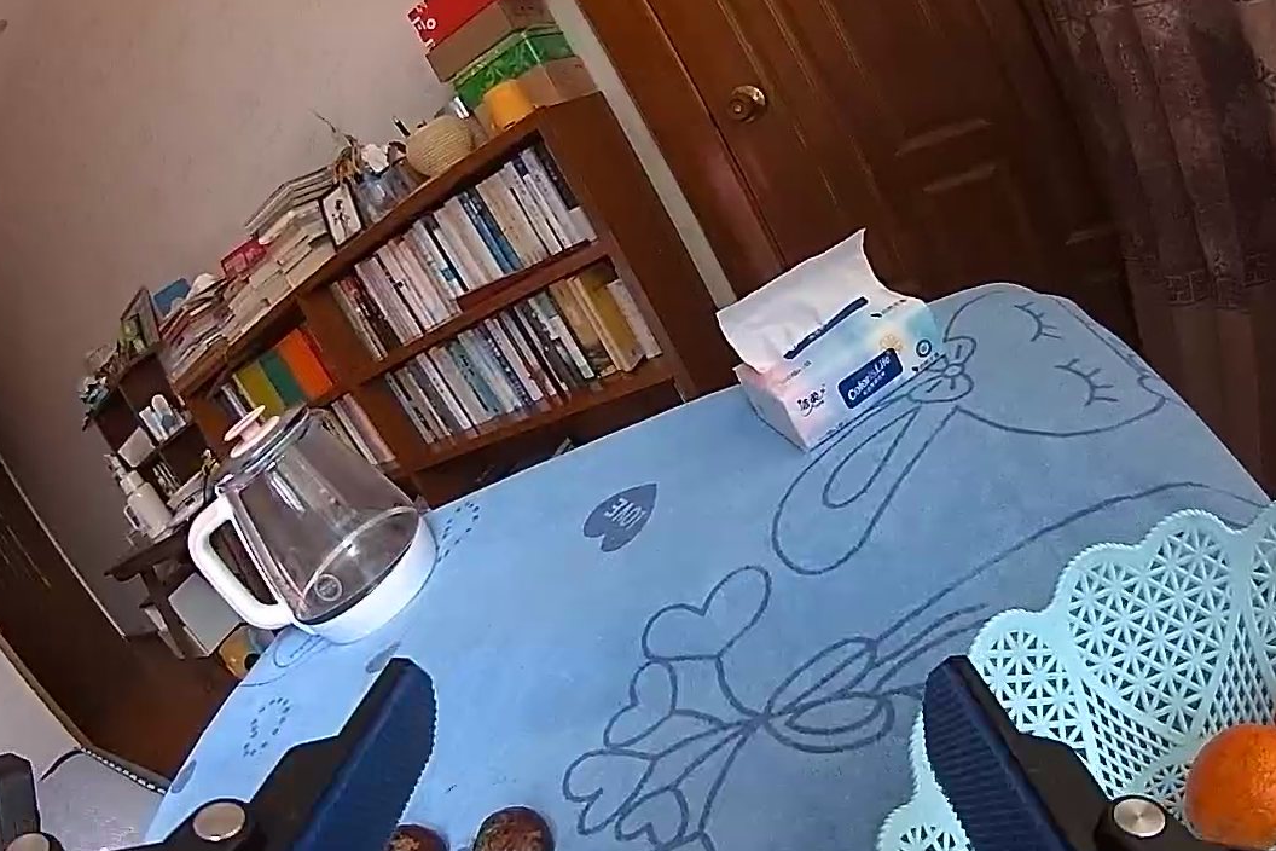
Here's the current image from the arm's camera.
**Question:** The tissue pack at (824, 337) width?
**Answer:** Roughly 12.6cm.

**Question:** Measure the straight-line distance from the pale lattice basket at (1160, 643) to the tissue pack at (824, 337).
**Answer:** Roughly 32.0cm.

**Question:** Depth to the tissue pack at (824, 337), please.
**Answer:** Roughly 48.7cm.

